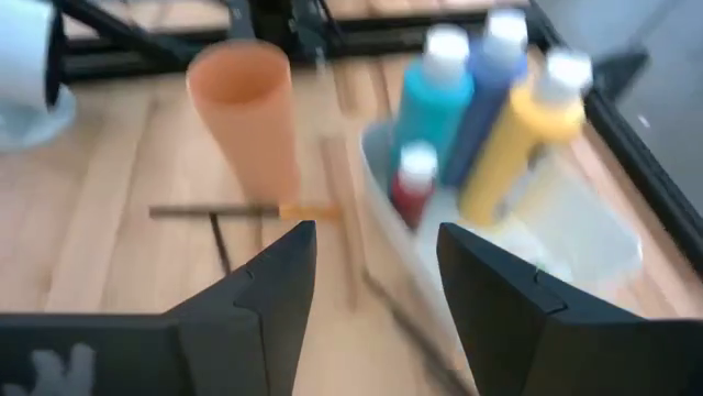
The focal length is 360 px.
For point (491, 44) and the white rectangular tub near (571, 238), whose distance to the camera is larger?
the white rectangular tub near (571, 238)

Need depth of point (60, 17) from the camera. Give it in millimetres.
355 mm

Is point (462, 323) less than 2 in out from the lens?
no

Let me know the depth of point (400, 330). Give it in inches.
11.4 in

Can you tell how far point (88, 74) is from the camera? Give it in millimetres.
441 mm

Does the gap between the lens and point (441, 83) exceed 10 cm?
yes

